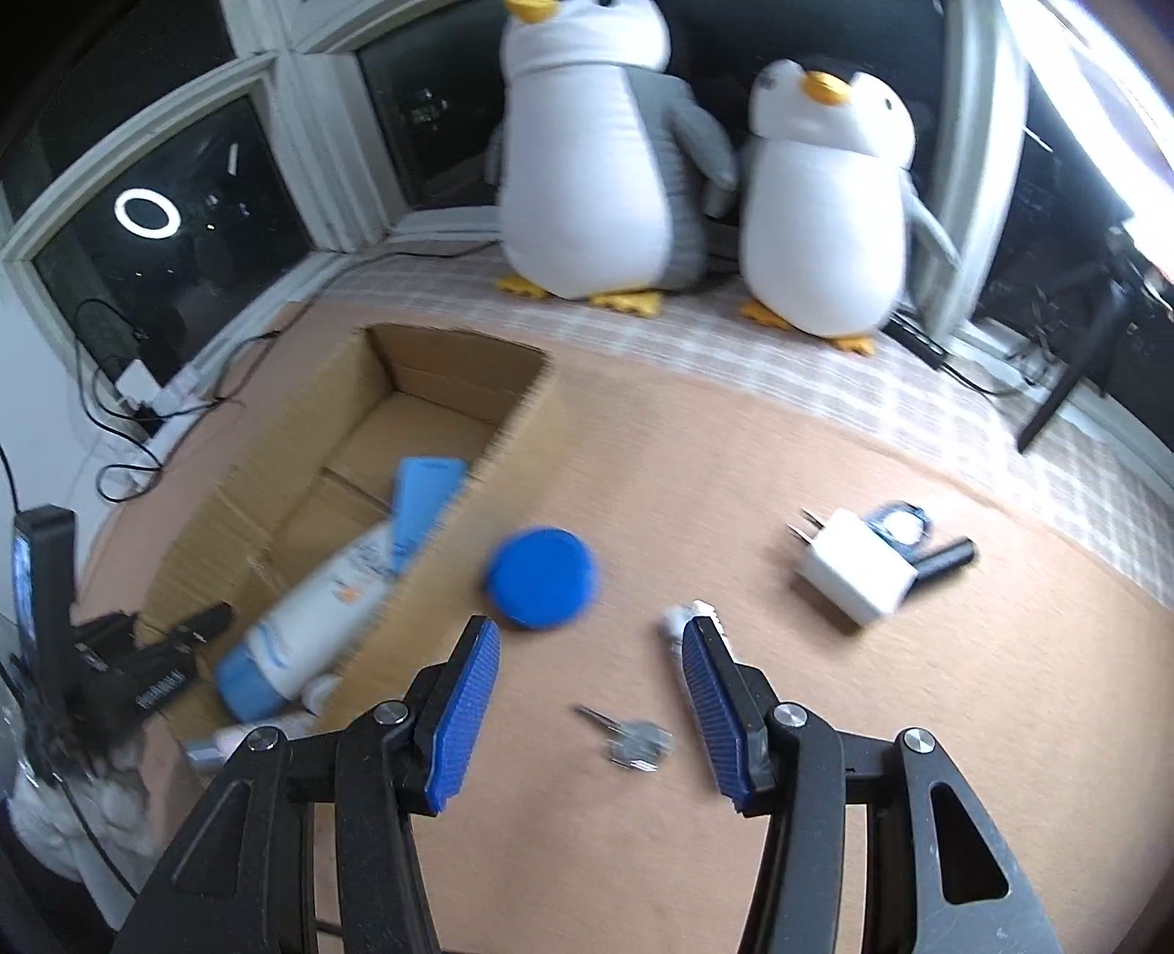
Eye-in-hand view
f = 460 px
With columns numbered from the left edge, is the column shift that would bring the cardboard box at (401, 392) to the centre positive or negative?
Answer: positive
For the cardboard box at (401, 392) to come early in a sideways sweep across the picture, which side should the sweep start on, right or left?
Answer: left
